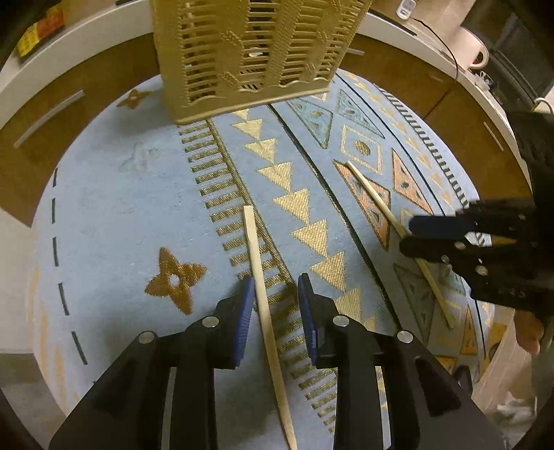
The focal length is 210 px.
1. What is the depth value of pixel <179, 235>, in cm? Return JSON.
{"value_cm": 13}
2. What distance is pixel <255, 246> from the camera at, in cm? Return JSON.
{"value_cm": 13}
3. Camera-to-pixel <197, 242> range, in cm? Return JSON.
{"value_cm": 13}
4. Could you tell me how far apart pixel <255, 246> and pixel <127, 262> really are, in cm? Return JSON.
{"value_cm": 9}
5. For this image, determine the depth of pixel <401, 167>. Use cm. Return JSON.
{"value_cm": 19}
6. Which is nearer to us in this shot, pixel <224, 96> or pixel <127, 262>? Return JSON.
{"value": "pixel <127, 262>"}
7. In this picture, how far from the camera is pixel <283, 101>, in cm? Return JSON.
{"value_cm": 19}
